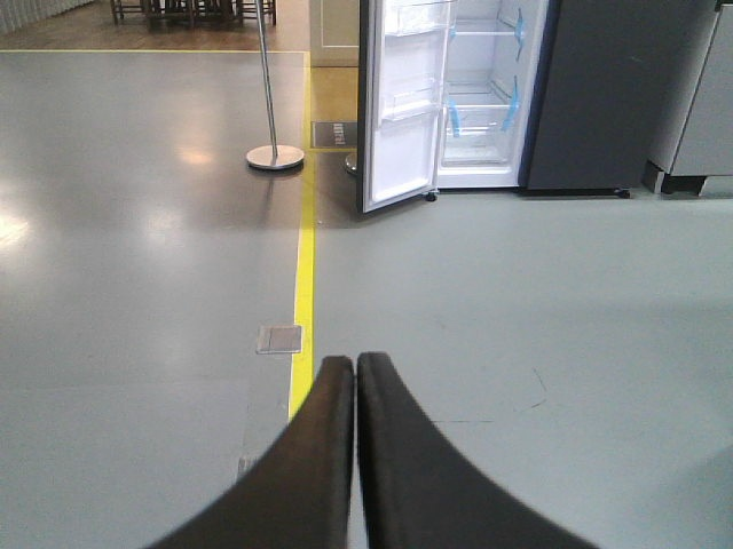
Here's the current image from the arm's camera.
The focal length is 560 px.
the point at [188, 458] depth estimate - 46.8 inches
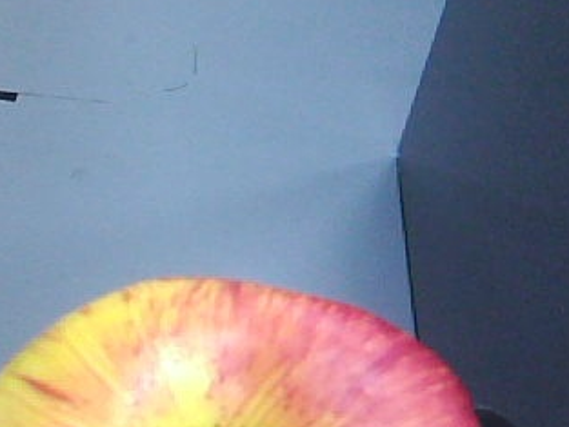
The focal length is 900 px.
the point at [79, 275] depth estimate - 54.1 inches
